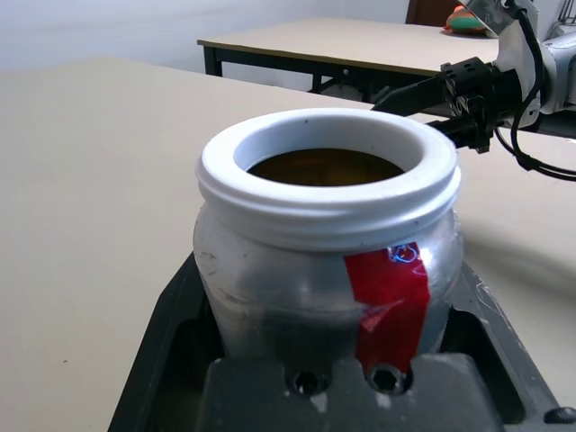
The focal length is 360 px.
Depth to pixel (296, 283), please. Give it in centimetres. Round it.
Depth: 7 cm.
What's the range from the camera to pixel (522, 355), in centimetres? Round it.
Looks like 7 cm.
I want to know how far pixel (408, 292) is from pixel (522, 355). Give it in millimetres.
About 27 mm apart.
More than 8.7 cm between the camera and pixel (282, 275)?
no
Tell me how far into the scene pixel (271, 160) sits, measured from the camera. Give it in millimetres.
Close to 95 mm.
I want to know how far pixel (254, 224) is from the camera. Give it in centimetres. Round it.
I'd estimate 6 cm.
